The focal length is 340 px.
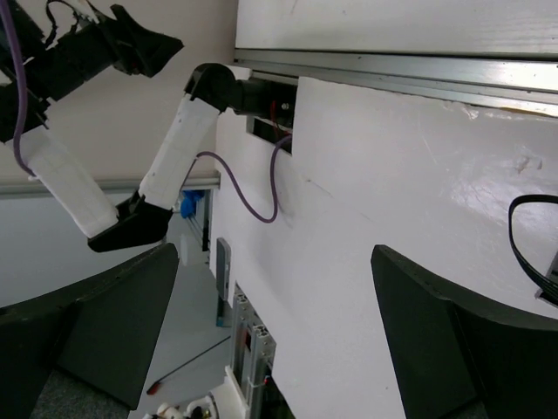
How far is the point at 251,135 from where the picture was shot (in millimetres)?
733

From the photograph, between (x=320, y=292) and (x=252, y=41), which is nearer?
(x=320, y=292)

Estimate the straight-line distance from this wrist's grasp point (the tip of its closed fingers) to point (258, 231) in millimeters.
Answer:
598

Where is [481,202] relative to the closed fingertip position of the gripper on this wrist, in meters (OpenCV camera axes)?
(0.177, -0.023, 0.149)

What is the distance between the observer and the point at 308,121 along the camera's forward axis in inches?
20.96

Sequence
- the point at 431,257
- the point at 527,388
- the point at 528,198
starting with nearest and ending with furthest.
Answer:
the point at 527,388 < the point at 528,198 < the point at 431,257

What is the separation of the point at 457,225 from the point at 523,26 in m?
0.169

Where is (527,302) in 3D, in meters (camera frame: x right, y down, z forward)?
(0.193, 0.076, 0.271)

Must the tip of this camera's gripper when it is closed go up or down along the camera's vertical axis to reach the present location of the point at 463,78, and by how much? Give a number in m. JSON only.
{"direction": "up", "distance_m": 0.135}

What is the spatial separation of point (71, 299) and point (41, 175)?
47.4 centimetres

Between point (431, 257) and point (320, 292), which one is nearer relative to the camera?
point (431, 257)

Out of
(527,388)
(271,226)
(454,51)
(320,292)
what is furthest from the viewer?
(271,226)

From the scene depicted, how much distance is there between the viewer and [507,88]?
0.275 meters

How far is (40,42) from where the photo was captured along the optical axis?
17.15 inches

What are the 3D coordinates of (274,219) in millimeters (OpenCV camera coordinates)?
(-25, 24, 669)

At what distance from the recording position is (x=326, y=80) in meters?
0.490

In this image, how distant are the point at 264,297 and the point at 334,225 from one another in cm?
32.2

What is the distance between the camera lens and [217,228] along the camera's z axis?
3.296ft

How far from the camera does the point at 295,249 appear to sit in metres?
0.607

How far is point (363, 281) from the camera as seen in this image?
44.9 centimetres

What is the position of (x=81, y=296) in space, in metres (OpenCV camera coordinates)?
(-0.052, 0.023, 0.086)

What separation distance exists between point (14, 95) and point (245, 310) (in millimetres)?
617

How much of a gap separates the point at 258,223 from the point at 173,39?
1.252 ft

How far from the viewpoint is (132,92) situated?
784 mm

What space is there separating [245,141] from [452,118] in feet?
1.677

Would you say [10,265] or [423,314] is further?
[10,265]

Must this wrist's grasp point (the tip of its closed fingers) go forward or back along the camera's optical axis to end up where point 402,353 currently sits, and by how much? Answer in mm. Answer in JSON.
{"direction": "back", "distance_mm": 39}
